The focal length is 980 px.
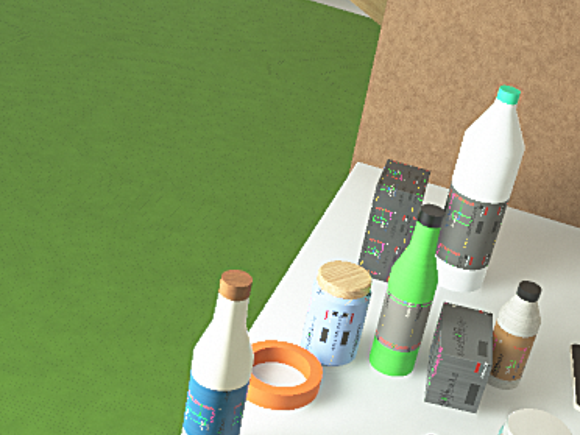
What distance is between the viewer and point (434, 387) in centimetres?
120.0

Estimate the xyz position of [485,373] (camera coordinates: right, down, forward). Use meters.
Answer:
(0.238, 0.190, 1.176)

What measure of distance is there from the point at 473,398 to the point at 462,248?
28.5 centimetres

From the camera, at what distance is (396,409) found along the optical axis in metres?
1.193

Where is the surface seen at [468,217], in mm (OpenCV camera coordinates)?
(255, 0, 1393)

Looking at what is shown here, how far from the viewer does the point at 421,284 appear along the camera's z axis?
1181 mm

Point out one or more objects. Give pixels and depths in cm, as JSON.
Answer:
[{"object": "bottle", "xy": [479, 194], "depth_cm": 137.2}, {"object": "box", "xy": [460, 357], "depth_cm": 117.3}]

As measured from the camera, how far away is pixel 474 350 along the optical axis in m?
1.192

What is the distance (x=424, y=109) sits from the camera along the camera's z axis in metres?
1.700

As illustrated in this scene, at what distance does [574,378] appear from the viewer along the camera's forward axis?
1292 mm

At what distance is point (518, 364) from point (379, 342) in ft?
0.601

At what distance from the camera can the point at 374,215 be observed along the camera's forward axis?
1.397 meters

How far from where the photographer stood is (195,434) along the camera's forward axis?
40.67 inches
